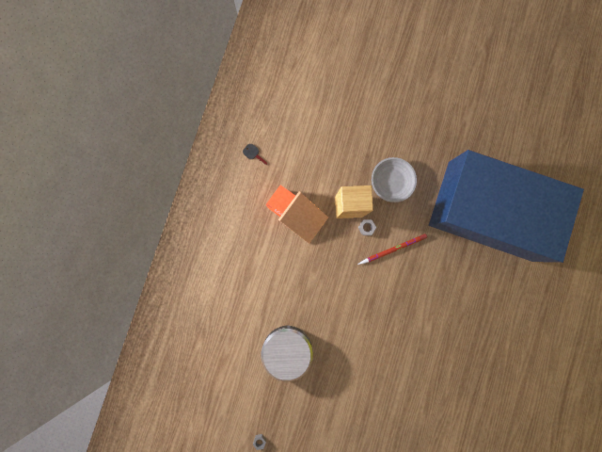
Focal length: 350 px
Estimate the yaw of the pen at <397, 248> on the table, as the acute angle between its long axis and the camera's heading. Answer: 66°
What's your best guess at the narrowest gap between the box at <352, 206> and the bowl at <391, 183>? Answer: 2.1 cm
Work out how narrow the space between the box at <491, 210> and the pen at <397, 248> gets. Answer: 1.6 cm
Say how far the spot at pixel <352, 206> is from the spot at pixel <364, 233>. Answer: 9.5 cm
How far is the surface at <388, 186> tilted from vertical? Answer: 89°
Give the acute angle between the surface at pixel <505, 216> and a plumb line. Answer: 90°
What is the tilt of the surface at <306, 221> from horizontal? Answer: 38°
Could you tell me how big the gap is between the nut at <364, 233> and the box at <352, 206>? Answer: 0.6 cm
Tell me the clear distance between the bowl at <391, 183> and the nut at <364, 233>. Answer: 4.1 cm
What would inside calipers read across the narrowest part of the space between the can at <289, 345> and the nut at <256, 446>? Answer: 10.2 cm
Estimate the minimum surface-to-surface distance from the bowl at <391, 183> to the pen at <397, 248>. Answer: 6.9 cm
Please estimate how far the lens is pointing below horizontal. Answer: 85°
